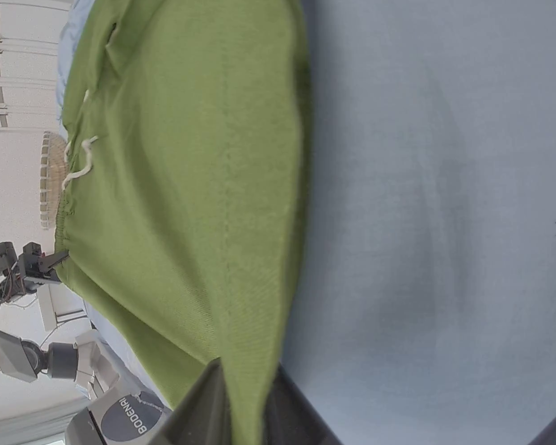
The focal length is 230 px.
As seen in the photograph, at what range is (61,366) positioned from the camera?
29.5cm

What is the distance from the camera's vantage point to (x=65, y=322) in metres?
2.165

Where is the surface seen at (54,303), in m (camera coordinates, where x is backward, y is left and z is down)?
(-2.063, 2.912, 1.031)

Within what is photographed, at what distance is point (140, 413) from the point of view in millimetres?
175

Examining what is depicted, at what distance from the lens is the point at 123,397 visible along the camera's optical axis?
196mm

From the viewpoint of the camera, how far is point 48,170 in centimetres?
36.6

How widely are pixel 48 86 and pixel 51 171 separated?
5.422 ft

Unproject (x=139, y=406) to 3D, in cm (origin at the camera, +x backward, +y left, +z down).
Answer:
(-18.5, 15.0, 21.0)

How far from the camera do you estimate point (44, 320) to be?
185.9cm

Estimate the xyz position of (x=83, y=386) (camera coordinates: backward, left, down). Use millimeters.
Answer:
(-300, 387, 337)

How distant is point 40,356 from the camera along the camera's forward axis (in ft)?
0.893

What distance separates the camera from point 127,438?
0.467 feet

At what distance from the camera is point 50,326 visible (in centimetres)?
191.8
